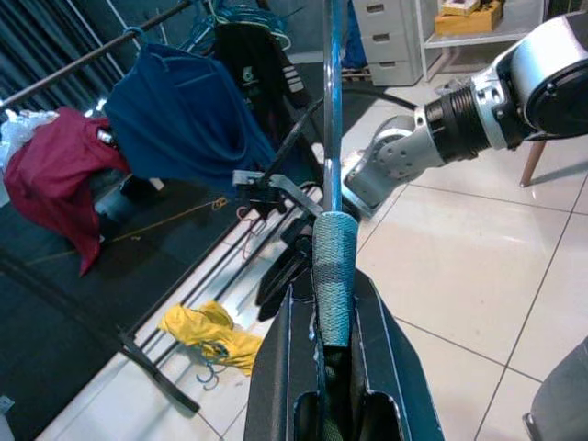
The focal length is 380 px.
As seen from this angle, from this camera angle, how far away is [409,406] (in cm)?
6.3

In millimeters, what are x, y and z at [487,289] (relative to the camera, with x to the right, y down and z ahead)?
(480, 180, 938)

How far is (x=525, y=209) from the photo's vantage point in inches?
41.26

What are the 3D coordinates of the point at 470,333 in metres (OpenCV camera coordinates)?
(0.411, 0.274, 0.881)

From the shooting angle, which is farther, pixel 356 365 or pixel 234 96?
pixel 234 96

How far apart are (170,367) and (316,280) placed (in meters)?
1.122

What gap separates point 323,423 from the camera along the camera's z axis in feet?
0.215

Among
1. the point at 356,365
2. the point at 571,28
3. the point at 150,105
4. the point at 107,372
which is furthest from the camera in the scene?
the point at 107,372

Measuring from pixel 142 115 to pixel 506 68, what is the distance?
0.854 metres

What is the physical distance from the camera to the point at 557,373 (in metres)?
0.458

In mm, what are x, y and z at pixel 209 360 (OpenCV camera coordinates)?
(-242, 388, 1012)

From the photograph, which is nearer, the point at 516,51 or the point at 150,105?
the point at 516,51

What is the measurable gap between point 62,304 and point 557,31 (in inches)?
38.57

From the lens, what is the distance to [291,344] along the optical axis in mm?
73

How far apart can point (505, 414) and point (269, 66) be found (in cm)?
98.7

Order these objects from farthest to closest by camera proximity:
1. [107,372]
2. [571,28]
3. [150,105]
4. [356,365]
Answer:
[107,372], [150,105], [571,28], [356,365]

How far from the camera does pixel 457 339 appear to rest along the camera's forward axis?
883 millimetres

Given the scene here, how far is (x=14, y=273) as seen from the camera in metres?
0.793

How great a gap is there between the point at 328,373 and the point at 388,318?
1.7 centimetres

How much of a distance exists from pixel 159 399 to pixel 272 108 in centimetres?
87.3

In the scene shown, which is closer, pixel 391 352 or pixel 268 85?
pixel 391 352

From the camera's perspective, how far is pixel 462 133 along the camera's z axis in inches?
11.92

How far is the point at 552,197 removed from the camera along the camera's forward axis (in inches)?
41.16
